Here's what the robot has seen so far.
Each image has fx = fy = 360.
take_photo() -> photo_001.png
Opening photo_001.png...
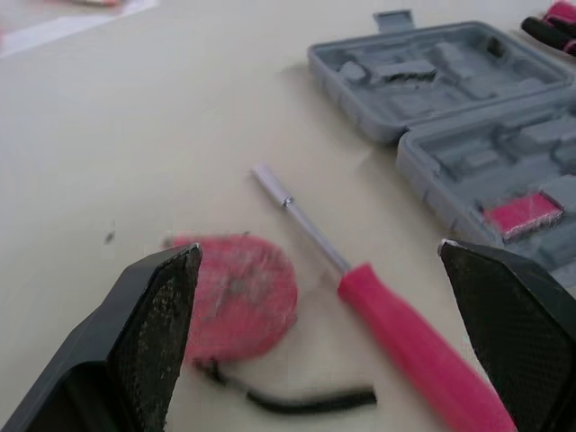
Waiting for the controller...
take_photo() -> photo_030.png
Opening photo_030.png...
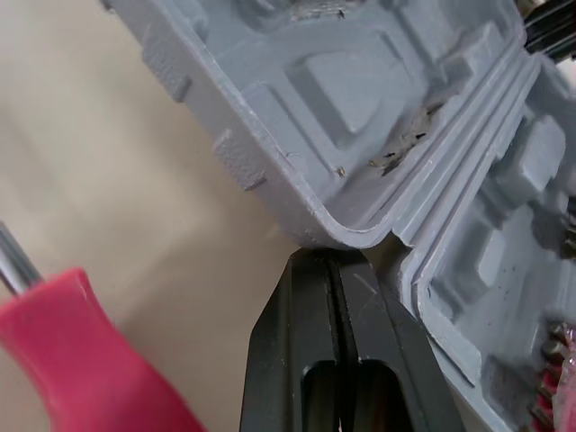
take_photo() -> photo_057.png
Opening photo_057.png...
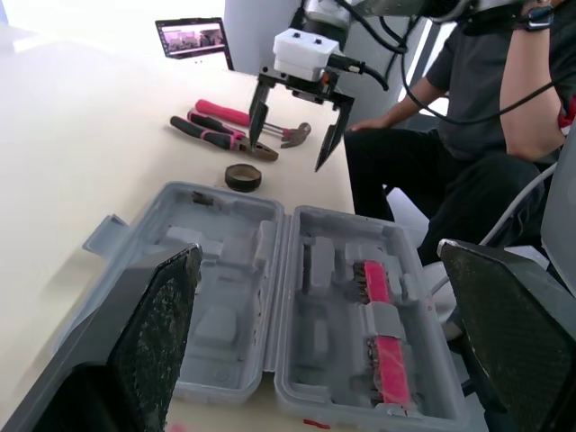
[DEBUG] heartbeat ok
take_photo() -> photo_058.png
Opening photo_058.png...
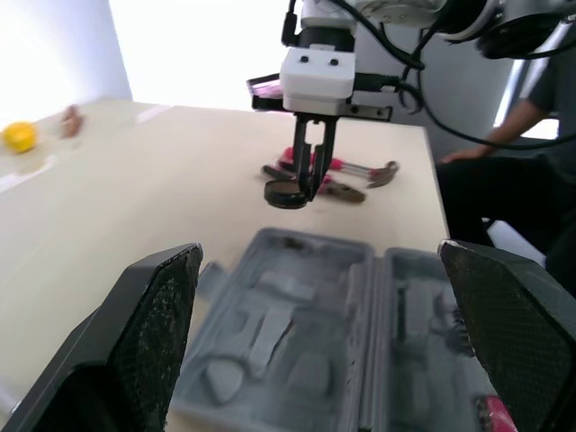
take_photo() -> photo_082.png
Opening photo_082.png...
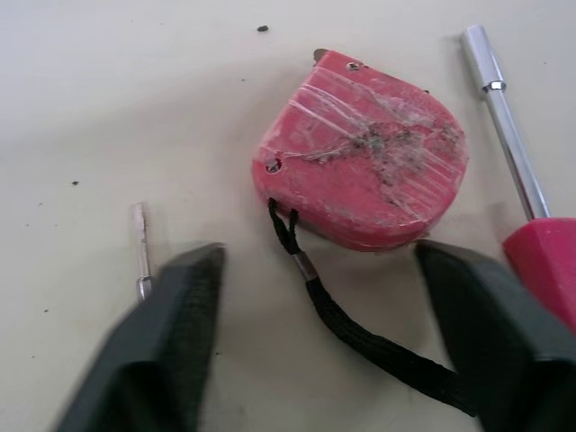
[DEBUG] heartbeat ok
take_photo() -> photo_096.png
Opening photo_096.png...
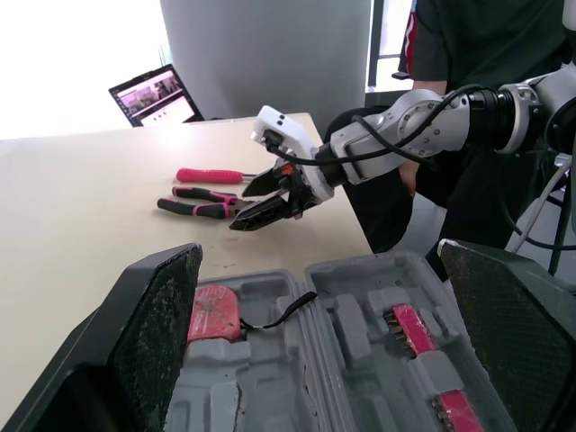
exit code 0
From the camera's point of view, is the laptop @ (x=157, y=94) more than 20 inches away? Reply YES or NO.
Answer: YES
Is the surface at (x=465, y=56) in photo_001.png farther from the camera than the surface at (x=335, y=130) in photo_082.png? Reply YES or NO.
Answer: YES
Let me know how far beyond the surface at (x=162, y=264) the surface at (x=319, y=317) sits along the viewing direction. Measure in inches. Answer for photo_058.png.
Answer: 7.7 inches
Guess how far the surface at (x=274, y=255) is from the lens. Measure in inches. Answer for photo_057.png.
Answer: 10.9 inches
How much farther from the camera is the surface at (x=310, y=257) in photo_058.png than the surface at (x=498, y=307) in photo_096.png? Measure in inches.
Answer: 10.1 inches
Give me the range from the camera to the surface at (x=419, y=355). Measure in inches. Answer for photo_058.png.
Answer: 9.6 inches
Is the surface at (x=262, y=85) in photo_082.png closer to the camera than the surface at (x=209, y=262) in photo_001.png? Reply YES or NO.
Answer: YES
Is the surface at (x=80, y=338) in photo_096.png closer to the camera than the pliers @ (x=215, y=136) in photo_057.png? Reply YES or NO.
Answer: YES
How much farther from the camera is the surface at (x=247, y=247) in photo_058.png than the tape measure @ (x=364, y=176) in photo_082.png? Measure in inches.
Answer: 9.0 inches
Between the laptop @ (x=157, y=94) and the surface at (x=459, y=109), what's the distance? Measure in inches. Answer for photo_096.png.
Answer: 33.4 inches
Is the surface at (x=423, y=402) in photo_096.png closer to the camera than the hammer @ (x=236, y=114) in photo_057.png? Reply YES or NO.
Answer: YES
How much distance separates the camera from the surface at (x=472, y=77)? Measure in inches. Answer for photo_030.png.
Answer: 5.8 inches
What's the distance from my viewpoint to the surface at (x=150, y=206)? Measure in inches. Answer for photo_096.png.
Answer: 18.2 inches
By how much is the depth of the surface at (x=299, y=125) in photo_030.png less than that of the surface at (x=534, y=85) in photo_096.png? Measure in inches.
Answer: 8.7 inches
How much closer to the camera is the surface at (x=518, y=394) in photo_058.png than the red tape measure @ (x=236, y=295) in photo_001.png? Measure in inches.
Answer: 3.4 inches
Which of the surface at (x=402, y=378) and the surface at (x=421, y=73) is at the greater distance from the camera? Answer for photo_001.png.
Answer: the surface at (x=421, y=73)
